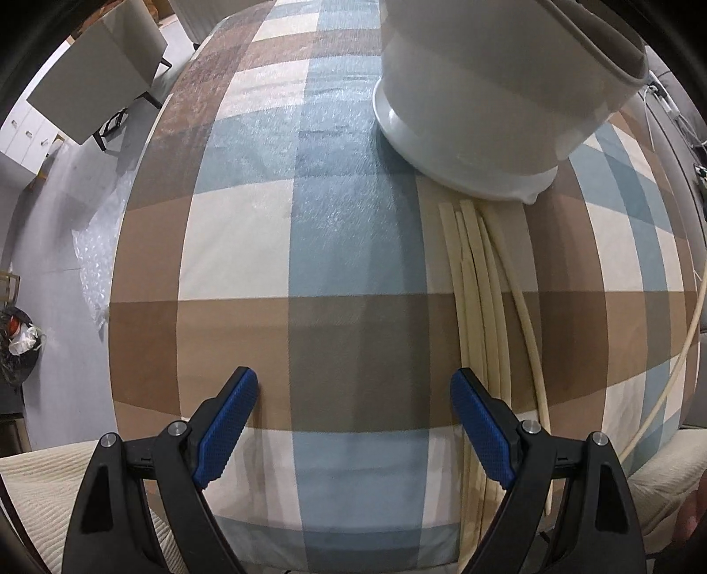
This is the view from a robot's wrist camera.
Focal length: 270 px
pixel (x=518, y=463)/pixel (x=492, y=389) closer to camera	Pixel (x=518, y=463)
pixel (x=302, y=303) observed depth	12.1cm
depth reading for pixel (x=340, y=510)	10.8cm
pixel (x=496, y=159) vs pixel (x=568, y=318) closest	Pixel (x=496, y=159)
distance from camera to pixel (x=198, y=217)	12.9cm
3D distance between pixel (x=518, y=463) and pixel (x=340, y=510)	9.5cm
true distance pixel (x=198, y=217) to pixel (x=496, y=159)	15.0cm
